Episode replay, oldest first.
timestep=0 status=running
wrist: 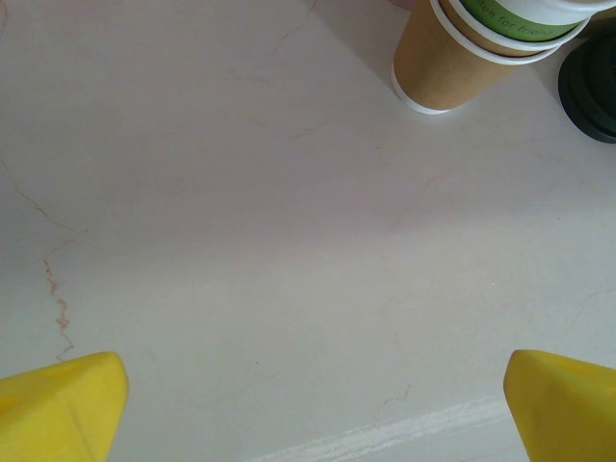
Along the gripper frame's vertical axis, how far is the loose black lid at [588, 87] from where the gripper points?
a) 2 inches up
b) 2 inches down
a) 2 inches up
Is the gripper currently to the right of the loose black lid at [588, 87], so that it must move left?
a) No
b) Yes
a) No
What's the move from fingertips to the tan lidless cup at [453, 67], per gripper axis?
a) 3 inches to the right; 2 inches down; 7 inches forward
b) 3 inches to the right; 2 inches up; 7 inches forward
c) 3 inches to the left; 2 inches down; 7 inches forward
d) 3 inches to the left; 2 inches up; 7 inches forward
b) 3 inches to the right; 2 inches up; 7 inches forward
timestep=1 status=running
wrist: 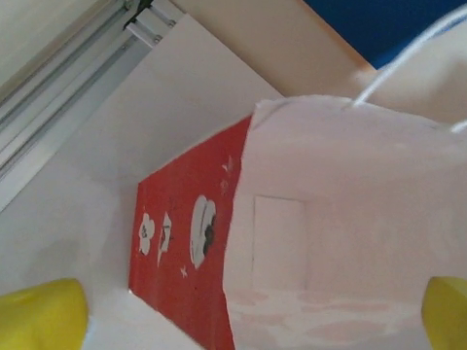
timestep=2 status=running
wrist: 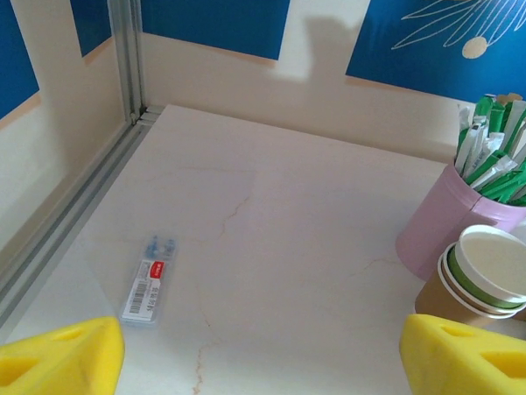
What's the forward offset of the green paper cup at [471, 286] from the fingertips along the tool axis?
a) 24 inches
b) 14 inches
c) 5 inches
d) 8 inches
d) 8 inches
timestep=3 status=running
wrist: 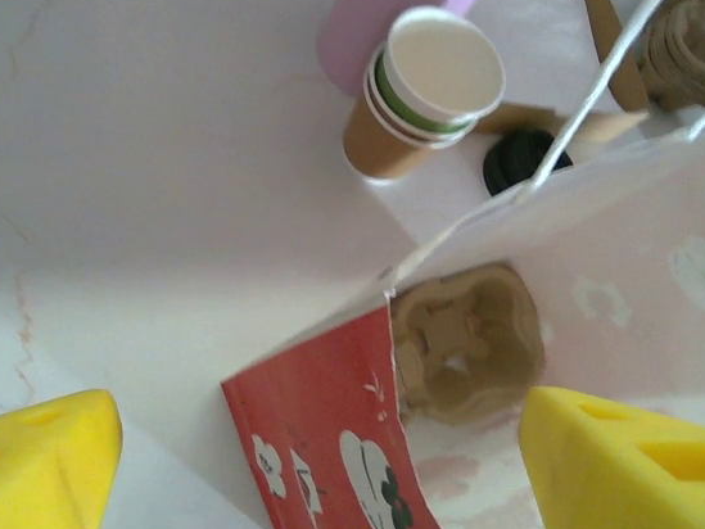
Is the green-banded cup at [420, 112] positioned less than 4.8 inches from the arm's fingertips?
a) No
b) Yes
a) No
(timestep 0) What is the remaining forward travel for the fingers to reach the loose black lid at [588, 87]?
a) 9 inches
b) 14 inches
a) 9 inches
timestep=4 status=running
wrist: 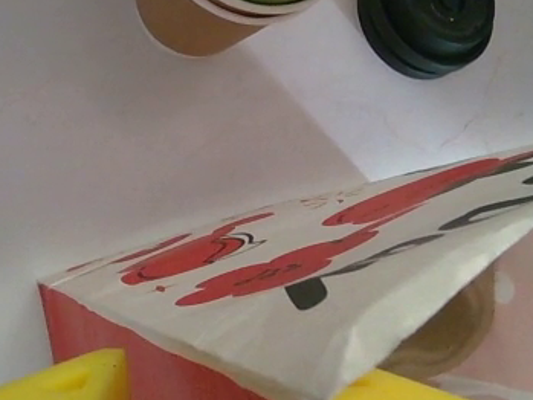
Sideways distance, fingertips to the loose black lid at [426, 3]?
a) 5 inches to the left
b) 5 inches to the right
b) 5 inches to the right
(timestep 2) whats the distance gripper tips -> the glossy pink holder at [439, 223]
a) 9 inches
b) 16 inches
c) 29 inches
b) 16 inches
